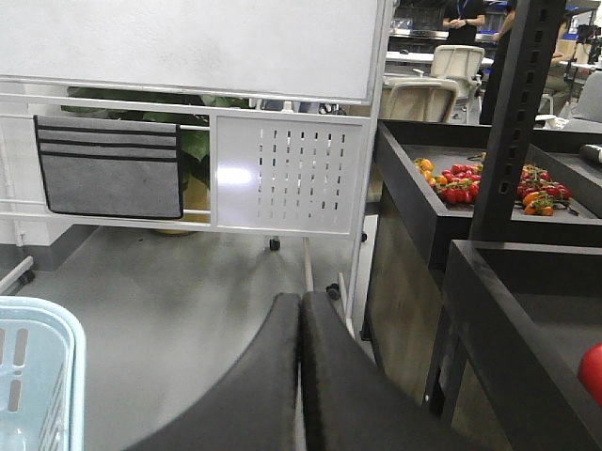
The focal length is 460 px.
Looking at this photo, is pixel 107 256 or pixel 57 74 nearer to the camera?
pixel 57 74

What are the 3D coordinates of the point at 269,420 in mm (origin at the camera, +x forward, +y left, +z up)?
(65, 4, -29)

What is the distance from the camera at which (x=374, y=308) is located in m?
1.44

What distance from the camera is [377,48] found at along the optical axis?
122.9 cm

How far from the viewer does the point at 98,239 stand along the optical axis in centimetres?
216.9

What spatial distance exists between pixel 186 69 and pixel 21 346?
3.281 feet

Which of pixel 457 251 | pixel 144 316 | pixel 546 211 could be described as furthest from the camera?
pixel 144 316

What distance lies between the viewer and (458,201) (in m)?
0.99

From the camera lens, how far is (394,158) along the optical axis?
108.4cm

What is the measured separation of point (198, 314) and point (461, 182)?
1.07m

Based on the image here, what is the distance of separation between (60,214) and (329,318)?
1506mm

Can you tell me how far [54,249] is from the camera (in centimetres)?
188.6

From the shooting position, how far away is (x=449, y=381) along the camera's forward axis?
0.77 metres

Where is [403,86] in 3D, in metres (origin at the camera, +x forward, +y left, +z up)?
(1.397, -0.310, 0.371)

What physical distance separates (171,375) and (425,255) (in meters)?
0.94

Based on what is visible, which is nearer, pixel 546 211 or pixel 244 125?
pixel 546 211

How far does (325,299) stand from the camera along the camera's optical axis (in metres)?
0.11

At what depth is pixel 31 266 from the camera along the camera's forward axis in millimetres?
1827

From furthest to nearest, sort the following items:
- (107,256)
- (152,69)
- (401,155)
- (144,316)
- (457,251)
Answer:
(107,256)
(144,316)
(152,69)
(401,155)
(457,251)

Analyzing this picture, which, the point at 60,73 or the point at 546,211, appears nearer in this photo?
the point at 546,211

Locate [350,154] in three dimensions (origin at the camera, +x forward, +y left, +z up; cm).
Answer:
(134.6, -14.8, 16.3)

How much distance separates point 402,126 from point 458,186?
0.45m

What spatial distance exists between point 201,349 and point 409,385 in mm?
735
